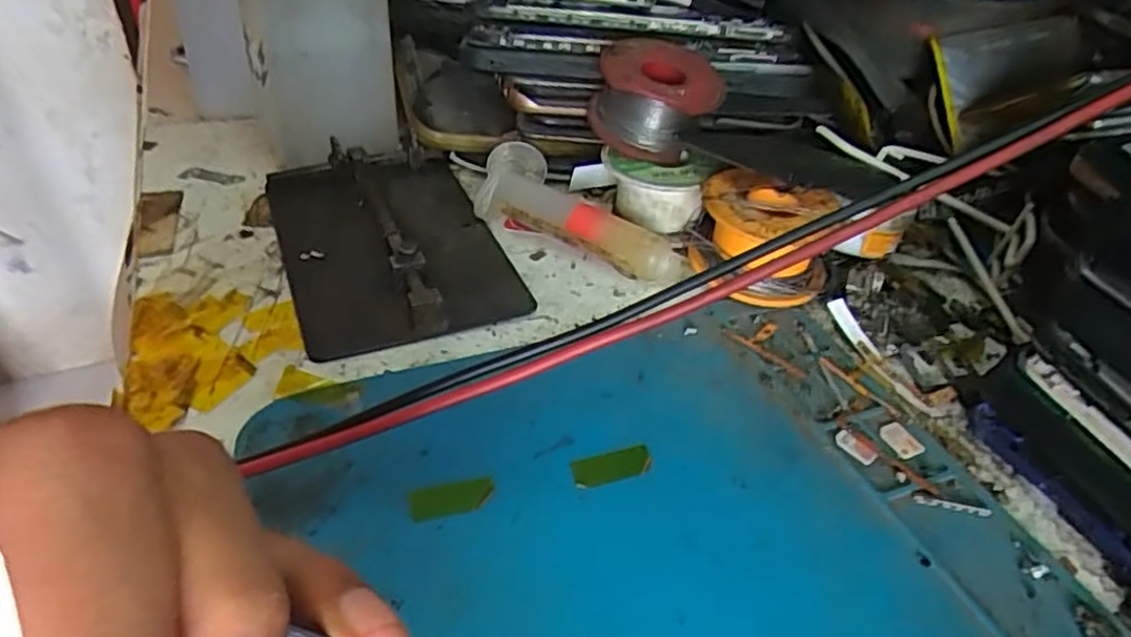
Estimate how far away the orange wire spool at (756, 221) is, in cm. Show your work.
Edges: (690, 243), (826, 278)
Actual size ≈ 5.3 cm
Size in the image = √((826 - 690)² + (278 - 243)²) = 140 px
Focal length ≈ 720 px
Depth = focal length · actual size / size in the image = 720 · 5.3 / 140 = 27.3 cm
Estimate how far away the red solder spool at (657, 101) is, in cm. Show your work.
Edges: (589, 101), (723, 101)
Actual size ≈ 5.6 cm
Size in the image = 723 - 589 = 134 px
Depth = focal length · actual size / size in the image = 720 · 5.6 / 134 = 30.1 cm
